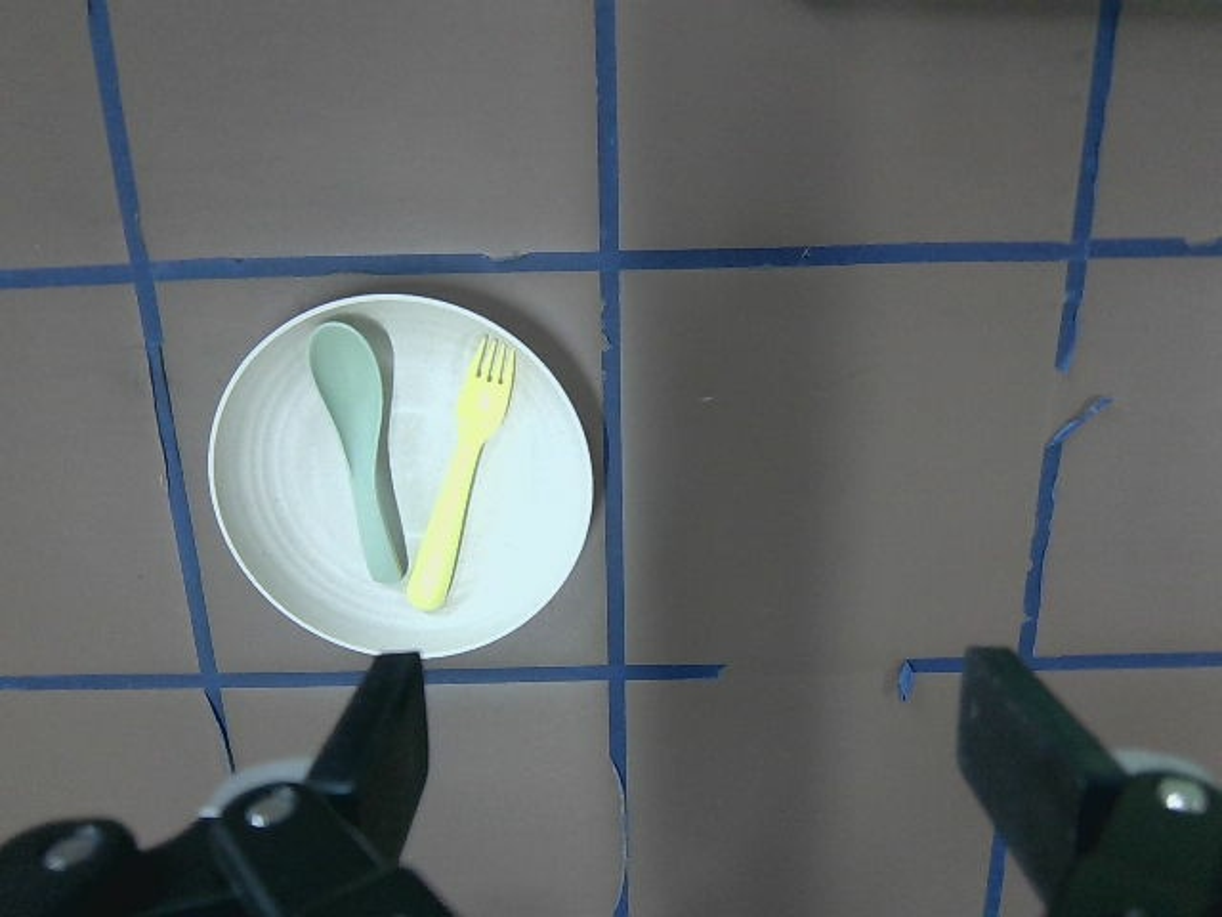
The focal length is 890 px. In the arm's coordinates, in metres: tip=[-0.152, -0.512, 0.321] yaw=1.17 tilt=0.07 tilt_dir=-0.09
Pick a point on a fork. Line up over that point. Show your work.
Fork: at (489, 373)
Where the gripper would land: (648, 362)
Gap right in the image: about -0.082 m
Gap up in the image: about -0.003 m
Image right, in the arm's axes = (cos(yaw), sin(yaw)) = (cos(1.17), sin(1.17)) = (0.390, 0.921)
Image up, in the arm's axes = (-sin(yaw), cos(yaw)) = (-0.921, 0.390)
Move = gap right * image right + gap up * image up = -0.082 * (0.390, 0.921) + (-0.003) * (-0.921, 0.390) = (-0.029, -0.077) m
Target = tip + move = (-0.152, -0.512) + (-0.029, -0.077) = (-0.181, -0.589) m
Distance to move = sqrt((-0.029)^2 + (-0.077)^2) = 0.082 m
Already lined up (within 0.02 m)? 0.082 >= 0.02, so no
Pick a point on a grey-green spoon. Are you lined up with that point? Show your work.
Grey-green spoon: at (346, 371)
Where the gripper would land: (648, 362)
Gap right in the image: about -0.157 m
Gap up in the image: about -0.001 m
Image right, in the arm's axes = (cos(yaw), sin(yaw)) = (cos(1.17), sin(1.17)) = (0.390, 0.921)
Image up, in the arm's axes = (-sin(yaw), cos(yaw)) = (-0.921, 0.390)
Move = gap right * image right + gap up * image up = -0.157 * (0.390, 0.921) + (-0.001) * (-0.921, 0.390) = (-0.060, -0.145) m
Target = tip + move = (-0.152, -0.512) + (-0.060, -0.145) = (-0.212, -0.657) m
Distance to move = sqrt((-0.060)^2 + (-0.145)^2) = 0.157 m
Lined up (within 0.02 m)? 0.157 >= 0.02, so no
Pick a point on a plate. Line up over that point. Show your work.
Plate: at (277, 467)
Where the gripper would land: (648, 362)
Gap right in the image: about -0.200 m
Gap up in the image: about -0.053 m
Image right, in the arm's axes = (cos(yaw), sin(yaw)) = (cos(1.17), sin(1.17)) = (0.390, 0.921)
Image up, in the arm's axes = (-sin(yaw), cos(yaw)) = (-0.921, 0.390)
Move = gap right * image right + gap up * image up = -0.200 * (0.390, 0.921) + (-0.053) * (-0.921, 0.390) = (-0.029, -0.205) m
Target = tip + move = (-0.152, -0.512) + (-0.029, -0.205) = (-0.181, -0.717) m
Distance to move = sqrt((-0.029)^2 + (-0.205)^2) = 0.207 m
Already lined up (within 0.02 m)? 0.207 >= 0.02, so no
